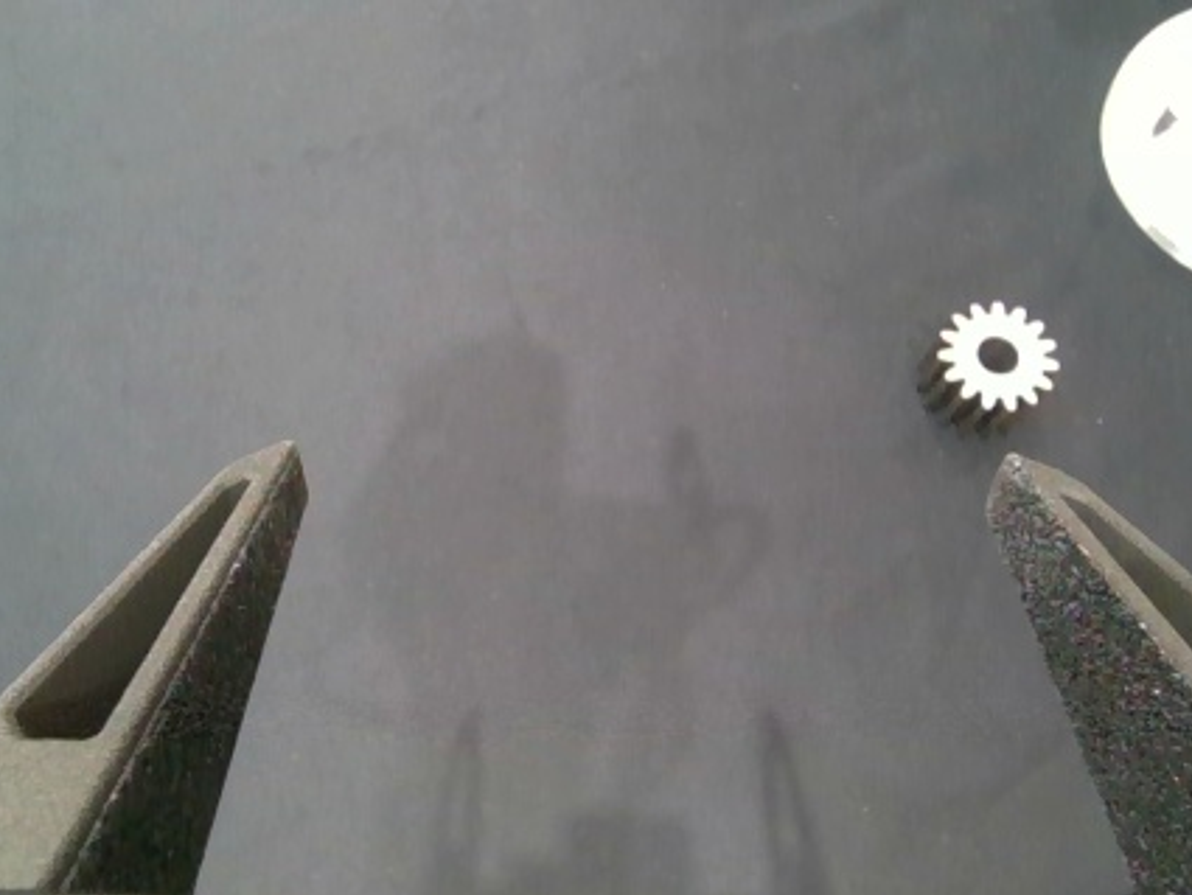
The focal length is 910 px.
How wide is the small silver toothed gear seen at (985, 368), for grasping purposes, in centimeters? Roughly is fine. Answer in JSON. Answer: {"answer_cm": 4}
